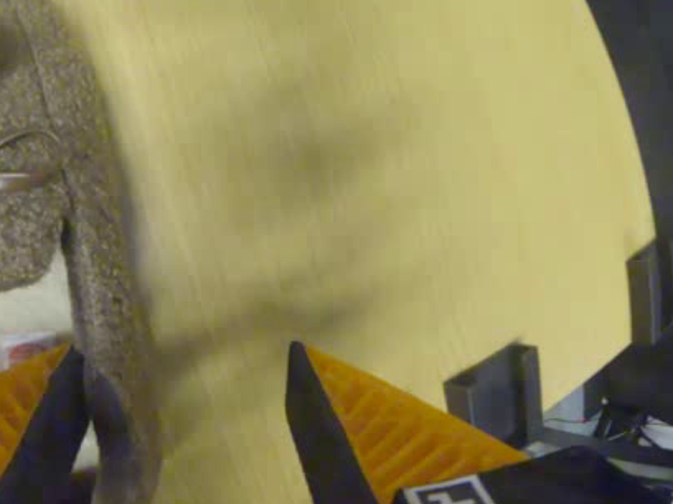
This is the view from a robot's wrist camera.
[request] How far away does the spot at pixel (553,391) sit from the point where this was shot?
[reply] About 29.1 cm
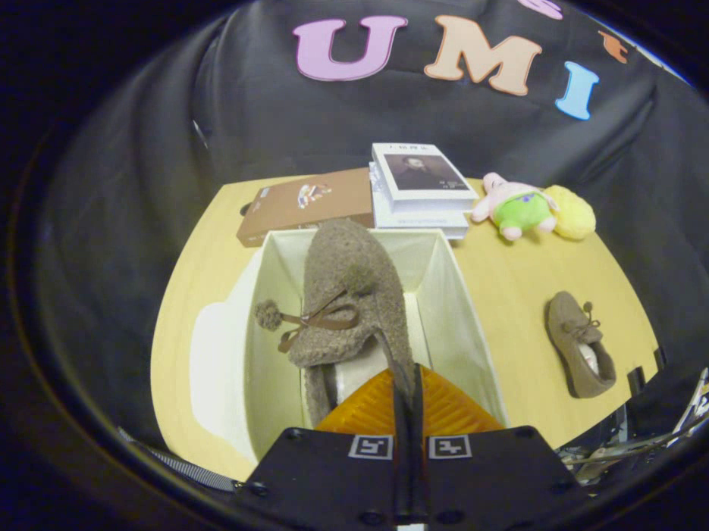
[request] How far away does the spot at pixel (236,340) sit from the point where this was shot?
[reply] About 35.8 cm
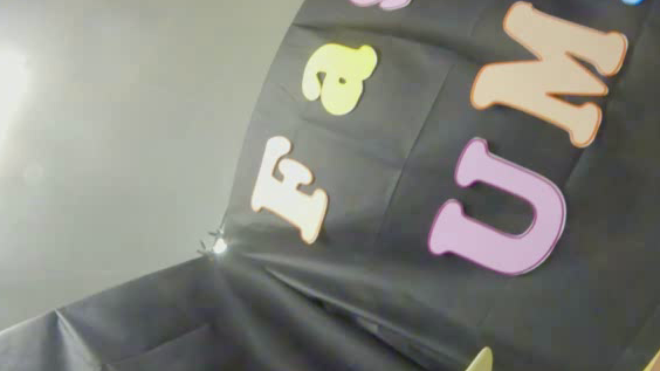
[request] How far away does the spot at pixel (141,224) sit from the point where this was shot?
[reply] About 125.1 cm
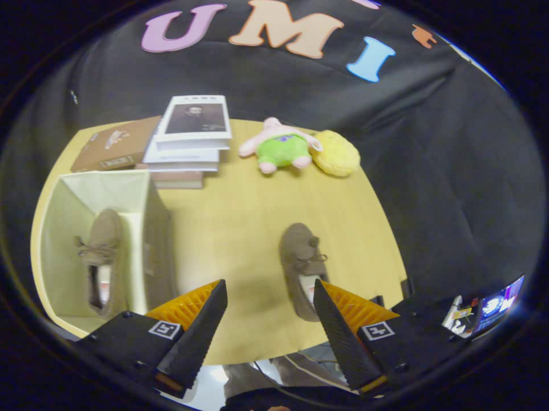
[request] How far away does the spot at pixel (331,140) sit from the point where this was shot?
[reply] About 57.0 cm
